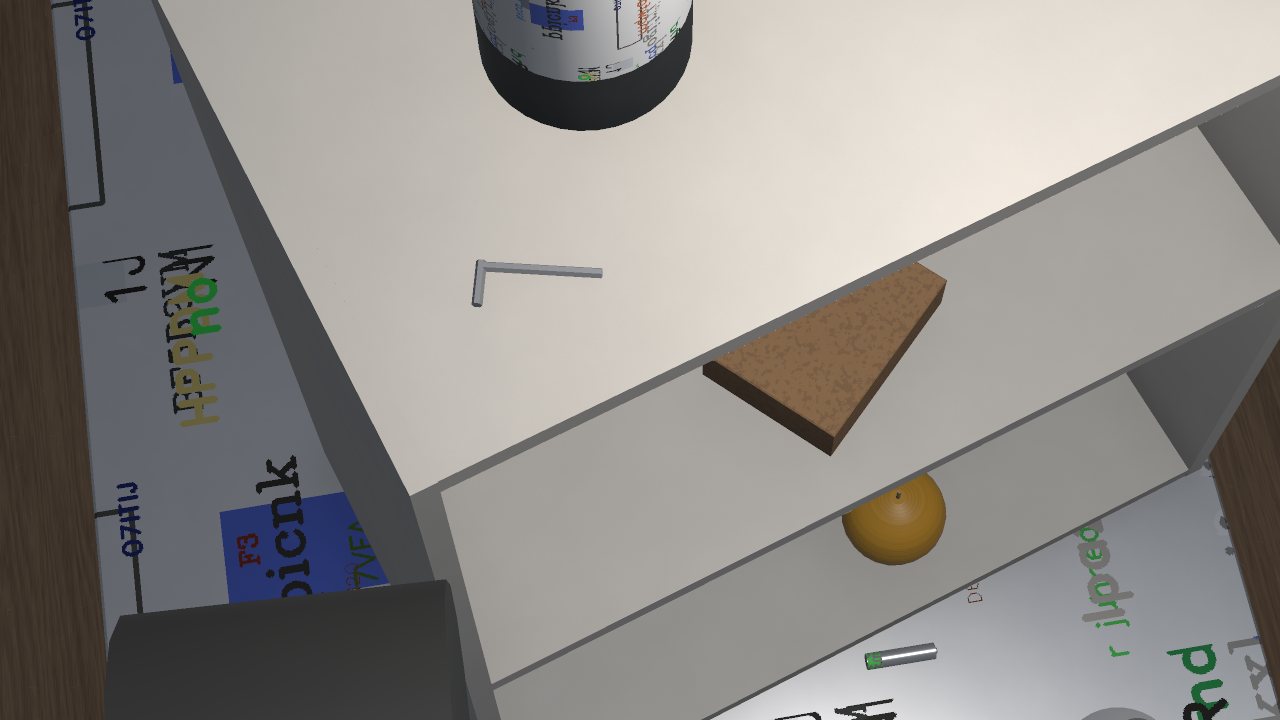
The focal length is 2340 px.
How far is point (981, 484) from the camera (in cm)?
150.6
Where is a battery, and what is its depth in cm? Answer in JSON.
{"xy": [900, 656], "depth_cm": 146.4}
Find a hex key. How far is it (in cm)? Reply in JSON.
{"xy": [524, 269], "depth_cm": 91.7}
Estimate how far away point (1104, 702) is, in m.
1.461
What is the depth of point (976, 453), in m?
1.514
